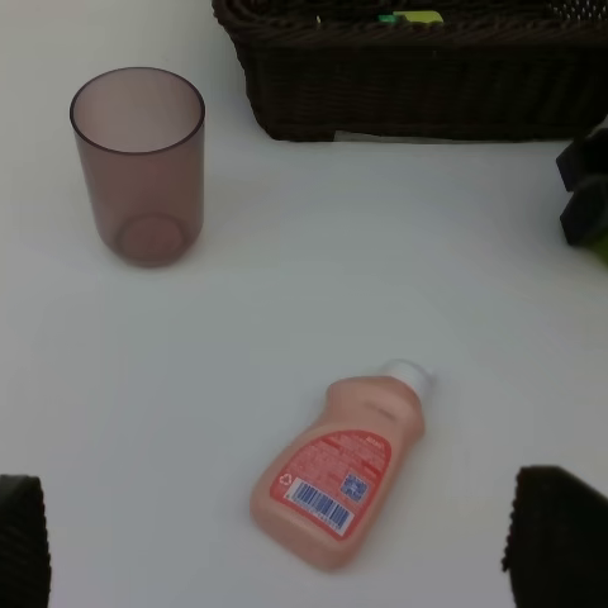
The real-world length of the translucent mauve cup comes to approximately 11.1 centimeters.
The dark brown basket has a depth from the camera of 47.8 centimeters.
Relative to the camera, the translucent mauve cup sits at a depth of 38.5 centimeters.
